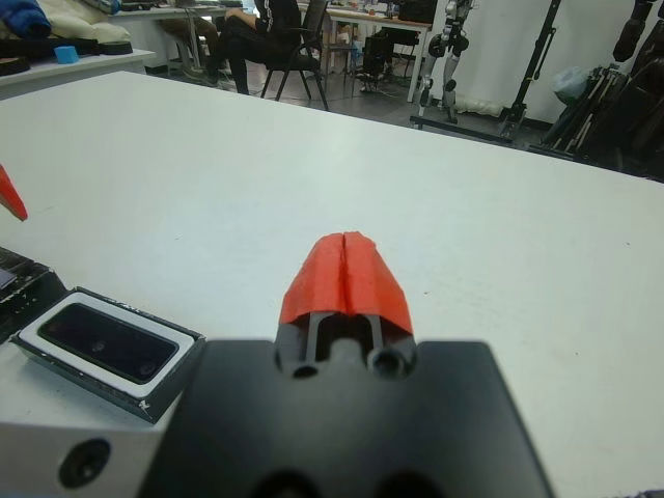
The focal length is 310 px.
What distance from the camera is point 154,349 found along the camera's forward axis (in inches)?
7.13

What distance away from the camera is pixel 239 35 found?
2.139 metres

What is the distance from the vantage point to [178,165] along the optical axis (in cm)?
39.2

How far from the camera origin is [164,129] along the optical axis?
486 mm

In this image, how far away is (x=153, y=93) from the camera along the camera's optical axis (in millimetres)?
628

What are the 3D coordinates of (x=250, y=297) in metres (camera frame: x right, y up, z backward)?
(-0.070, -0.022, -0.237)

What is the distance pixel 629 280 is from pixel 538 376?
0.169 m

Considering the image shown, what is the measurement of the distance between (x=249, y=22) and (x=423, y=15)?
1.461 m

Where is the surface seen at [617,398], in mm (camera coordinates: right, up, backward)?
(175, -83, -193)

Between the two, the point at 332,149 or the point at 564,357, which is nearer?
the point at 564,357

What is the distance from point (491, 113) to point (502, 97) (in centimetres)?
14.5

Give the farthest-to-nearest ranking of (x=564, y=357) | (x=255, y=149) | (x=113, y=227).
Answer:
(x=255, y=149), (x=113, y=227), (x=564, y=357)

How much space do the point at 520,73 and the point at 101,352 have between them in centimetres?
322.5

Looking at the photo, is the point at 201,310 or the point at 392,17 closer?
the point at 201,310

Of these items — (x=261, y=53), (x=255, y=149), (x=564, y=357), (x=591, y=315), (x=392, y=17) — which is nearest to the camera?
(x=564, y=357)

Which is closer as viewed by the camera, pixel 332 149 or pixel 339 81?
pixel 332 149

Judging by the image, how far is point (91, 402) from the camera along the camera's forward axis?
172mm

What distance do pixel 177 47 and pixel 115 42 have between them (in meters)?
2.443

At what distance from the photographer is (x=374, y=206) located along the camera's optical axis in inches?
13.80

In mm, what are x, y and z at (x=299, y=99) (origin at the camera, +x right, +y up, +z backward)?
(-363, 1440, -2624)

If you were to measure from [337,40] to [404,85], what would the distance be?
2.995 ft

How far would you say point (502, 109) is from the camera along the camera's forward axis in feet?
8.687

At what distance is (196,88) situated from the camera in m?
0.681
